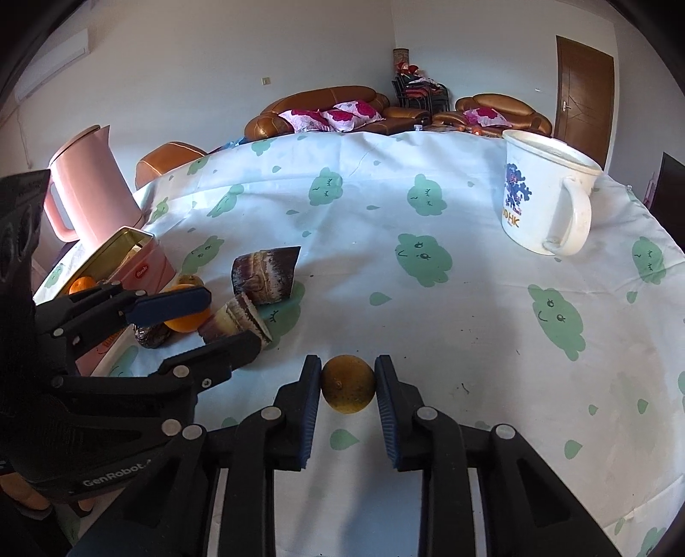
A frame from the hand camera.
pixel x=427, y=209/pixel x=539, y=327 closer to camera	Pixel x=539, y=327
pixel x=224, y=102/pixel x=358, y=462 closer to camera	Pixel x=358, y=462
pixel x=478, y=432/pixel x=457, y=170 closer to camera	Pixel x=478, y=432
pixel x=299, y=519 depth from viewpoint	8.7 cm
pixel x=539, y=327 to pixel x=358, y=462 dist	14.2 cm
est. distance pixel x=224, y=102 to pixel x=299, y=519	292.4 cm
